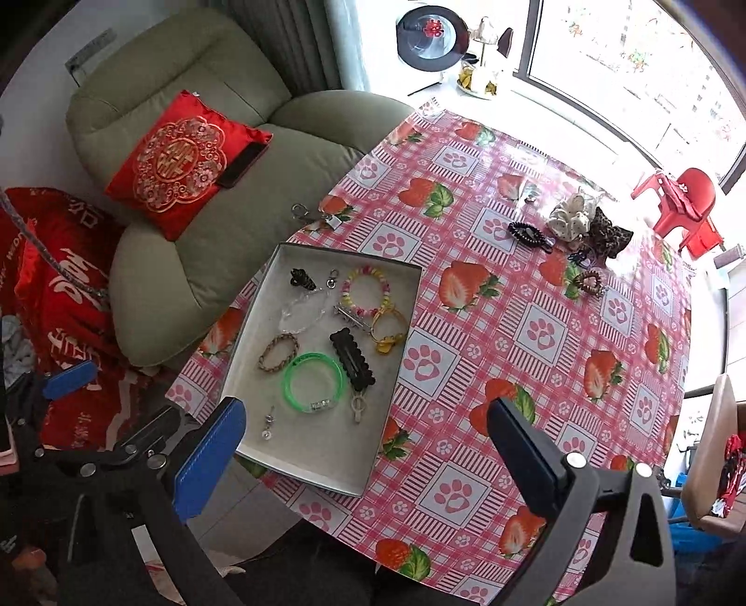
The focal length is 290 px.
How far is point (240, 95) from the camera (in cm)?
69.1
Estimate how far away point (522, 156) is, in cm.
46.9
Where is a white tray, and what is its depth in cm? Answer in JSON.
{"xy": [322, 449], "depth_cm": 32.5}
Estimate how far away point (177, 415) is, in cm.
14.0
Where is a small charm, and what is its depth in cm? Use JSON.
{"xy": [301, 278], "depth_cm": 38.6}
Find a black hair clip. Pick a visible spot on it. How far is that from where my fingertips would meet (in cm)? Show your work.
Where the fingertips would meet: at (367, 397), depth ≈ 12.9 cm
Black hair clip: at (350, 356), depth ≈ 35.6 cm
Forward = object depth - fingertip depth = 35.6 - 12.9 = 22.7 cm
Right of the fingertips ≈ -1.9 cm
Down from the fingertips ≈ 1.2 cm
Total distance = sqrt(forward^2 + right^2 + down^2) = sqrt(22.7^2 + (-1.9)^2 + 1.2^2) = 22.8 cm
